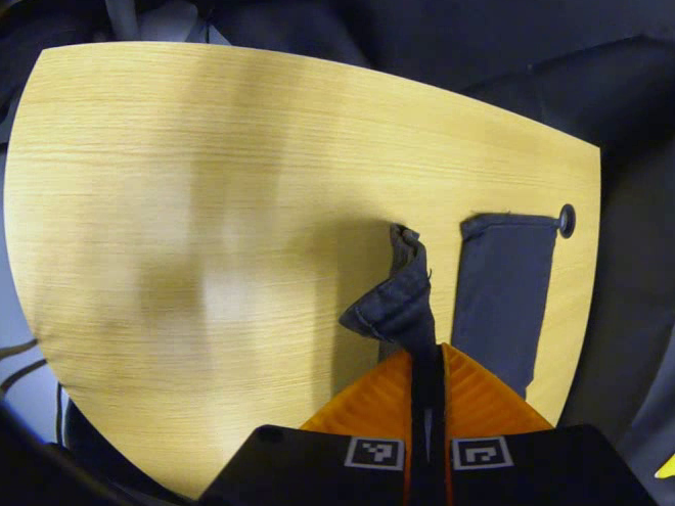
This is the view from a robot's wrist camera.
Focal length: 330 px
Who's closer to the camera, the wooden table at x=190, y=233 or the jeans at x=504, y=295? the wooden table
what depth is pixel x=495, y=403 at 0.09 m
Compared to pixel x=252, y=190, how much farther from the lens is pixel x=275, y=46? 0.43 m
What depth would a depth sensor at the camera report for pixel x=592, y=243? 0.43 m
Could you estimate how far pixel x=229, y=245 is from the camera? 0.23 m
